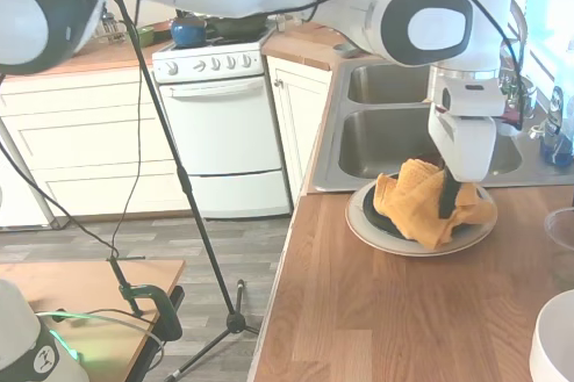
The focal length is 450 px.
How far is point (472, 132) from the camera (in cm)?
52.9
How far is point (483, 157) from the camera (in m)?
0.536
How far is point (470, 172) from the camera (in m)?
0.543
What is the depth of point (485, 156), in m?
0.536
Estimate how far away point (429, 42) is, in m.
0.503
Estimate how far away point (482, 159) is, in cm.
53.7
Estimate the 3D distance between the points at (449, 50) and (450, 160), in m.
0.140
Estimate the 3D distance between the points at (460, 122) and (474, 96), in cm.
3.3
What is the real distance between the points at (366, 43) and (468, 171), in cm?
20.0
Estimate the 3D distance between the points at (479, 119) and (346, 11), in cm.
21.9
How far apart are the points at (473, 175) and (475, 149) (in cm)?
3.3
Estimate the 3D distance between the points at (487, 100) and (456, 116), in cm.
3.9
